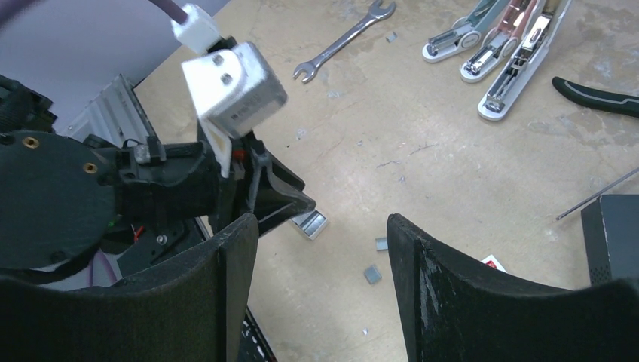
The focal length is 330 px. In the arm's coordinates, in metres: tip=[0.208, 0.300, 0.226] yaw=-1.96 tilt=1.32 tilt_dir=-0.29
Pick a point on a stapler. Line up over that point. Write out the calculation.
Stapler: at (456, 41)
Spot straight below the gripper: (397, 279)
Error right in the picture ≈ 0.097 m
Error up in the picture ≈ 0.269 m
Picture right, in the arm's axes = (cos(yaw), sin(yaw)) = (cos(-1.96), sin(-1.96)) = (-0.379, -0.925)
Picture up, in the arm's axes = (-sin(yaw), cos(yaw)) = (0.925, -0.379)
Move = error right * picture right + error up * picture up = 0.097 * (-0.379, -0.925) + 0.269 * (0.925, -0.379) = (0.212, -0.192) m
Target = tip + move = (0.208, 0.300) + (0.212, -0.192) = (0.420, 0.108) m
Distance to move = sqrt(0.212^2 + (-0.192)^2) = 0.286 m
Lined up already (within 0.02 m)? 0.286 >= 0.02, so no
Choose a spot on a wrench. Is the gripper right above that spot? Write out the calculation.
Wrench: at (378, 14)
Spot straight below the gripper: (397, 279)
Error right in the picture ≈ 0.009 m (measured parallel to the ground, though from here the point appears left of the landing spot)
Error up in the picture ≈ 0.356 m
Picture right, in the arm's axes = (cos(yaw), sin(yaw)) = (cos(-1.96), sin(-1.96)) = (-0.379, -0.925)
Picture up, in the arm's axes = (-sin(yaw), cos(yaw)) = (0.925, -0.379)
Move = error right * picture right + error up * picture up = 0.009 * (-0.379, -0.925) + 0.356 * (0.925, -0.379) = (0.326, -0.143) m
Target = tip + move = (0.208, 0.300) + (0.326, -0.143) = (0.534, 0.157) m
Distance to move = sqrt(0.326^2 + (-0.143)^2) = 0.356 m
Lined up (within 0.02 m)? 0.356 >= 0.02, so no
